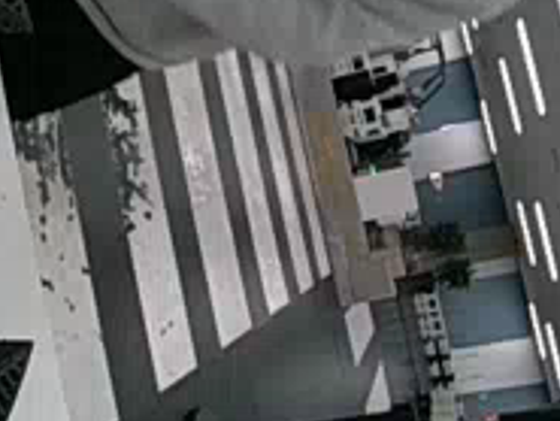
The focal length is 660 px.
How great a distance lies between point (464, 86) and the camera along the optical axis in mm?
14887

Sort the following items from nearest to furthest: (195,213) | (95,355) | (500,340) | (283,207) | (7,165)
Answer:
(7,165) → (95,355) → (195,213) → (283,207) → (500,340)

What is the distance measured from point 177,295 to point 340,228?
14.419 ft

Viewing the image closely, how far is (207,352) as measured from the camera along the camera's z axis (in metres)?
3.034

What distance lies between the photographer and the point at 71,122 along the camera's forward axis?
7.401 ft

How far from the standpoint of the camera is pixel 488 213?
14682 millimetres

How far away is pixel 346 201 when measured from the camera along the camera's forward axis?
7593 mm

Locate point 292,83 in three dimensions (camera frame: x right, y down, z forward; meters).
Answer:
(0.117, -1.305, 6.678)

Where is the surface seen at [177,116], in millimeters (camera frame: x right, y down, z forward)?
(-520, -476, 3279)

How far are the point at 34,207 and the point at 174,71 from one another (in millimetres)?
1578

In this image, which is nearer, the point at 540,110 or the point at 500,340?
the point at 540,110

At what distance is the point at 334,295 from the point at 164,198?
146.43 inches

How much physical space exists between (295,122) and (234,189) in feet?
8.263

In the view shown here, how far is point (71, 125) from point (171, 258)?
0.819m

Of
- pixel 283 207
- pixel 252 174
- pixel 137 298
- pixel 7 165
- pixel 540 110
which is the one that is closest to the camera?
pixel 7 165

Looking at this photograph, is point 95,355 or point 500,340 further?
point 500,340

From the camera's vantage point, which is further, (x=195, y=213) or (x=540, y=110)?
(x=540, y=110)

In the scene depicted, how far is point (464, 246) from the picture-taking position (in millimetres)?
14694

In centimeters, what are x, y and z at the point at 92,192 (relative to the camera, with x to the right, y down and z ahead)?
(-66.4, -6.7, 230.1)

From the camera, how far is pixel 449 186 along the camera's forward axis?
14908 mm

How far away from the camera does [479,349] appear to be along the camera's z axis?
14.479 metres

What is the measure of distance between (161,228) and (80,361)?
35.03 inches

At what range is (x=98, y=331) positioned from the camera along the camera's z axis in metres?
2.163
